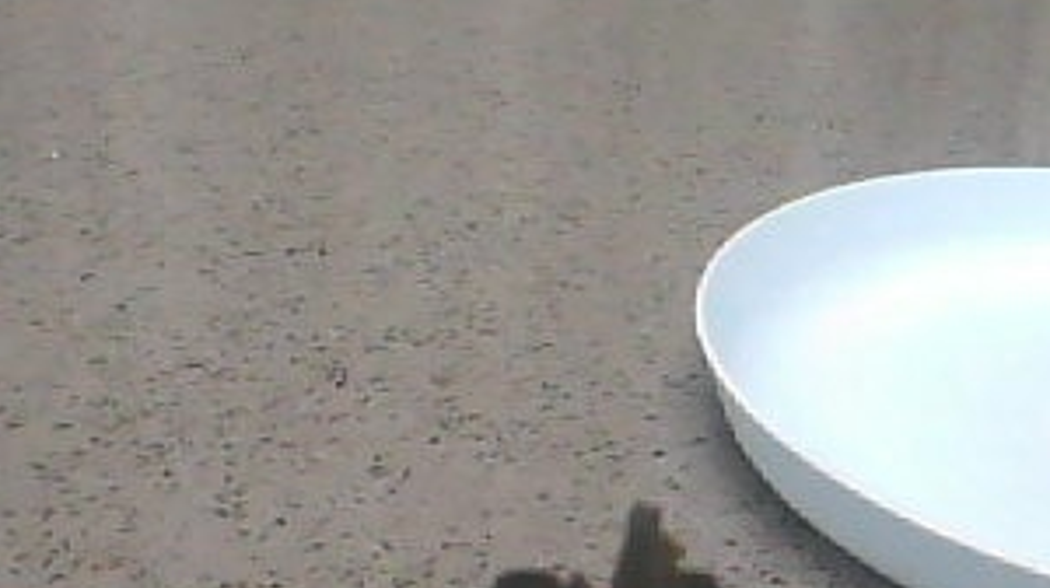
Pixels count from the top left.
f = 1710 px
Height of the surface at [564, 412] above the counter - 0.0 inches.
